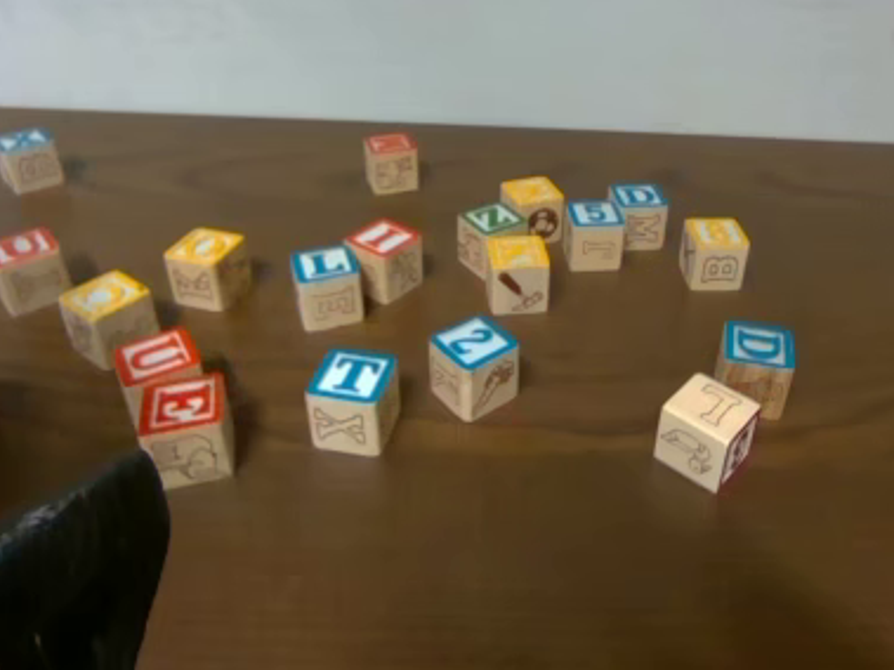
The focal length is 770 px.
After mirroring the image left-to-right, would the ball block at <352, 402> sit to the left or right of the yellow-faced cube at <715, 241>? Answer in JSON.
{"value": "right"}
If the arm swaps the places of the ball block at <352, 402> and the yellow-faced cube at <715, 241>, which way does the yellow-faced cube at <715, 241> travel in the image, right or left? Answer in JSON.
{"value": "left"}
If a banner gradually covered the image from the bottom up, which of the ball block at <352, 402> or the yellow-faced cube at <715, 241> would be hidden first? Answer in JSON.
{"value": "the ball block"}
